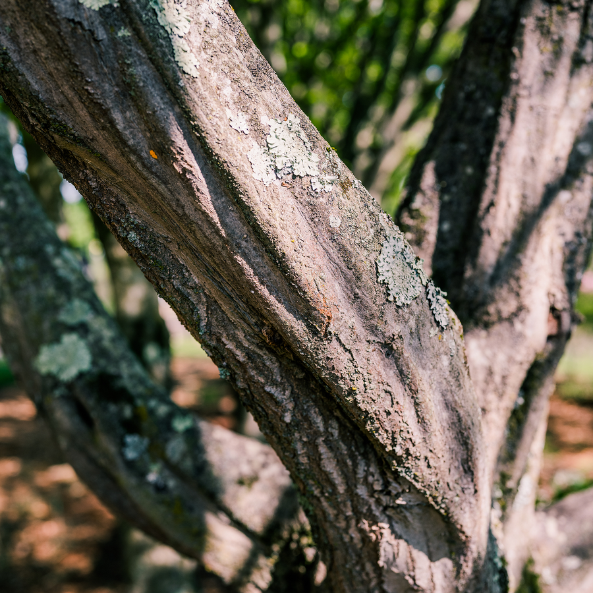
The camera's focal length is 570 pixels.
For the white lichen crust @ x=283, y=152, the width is 3.6 centimeters.
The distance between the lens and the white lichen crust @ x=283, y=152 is 31.7 centimeters.
